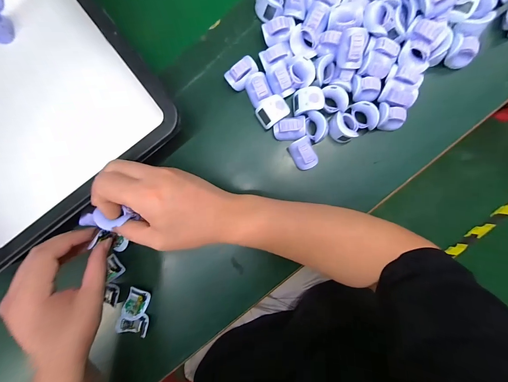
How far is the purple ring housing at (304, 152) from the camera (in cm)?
31.6
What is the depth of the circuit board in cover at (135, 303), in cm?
34.0
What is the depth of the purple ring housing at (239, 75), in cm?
31.6
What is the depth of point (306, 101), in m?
0.30
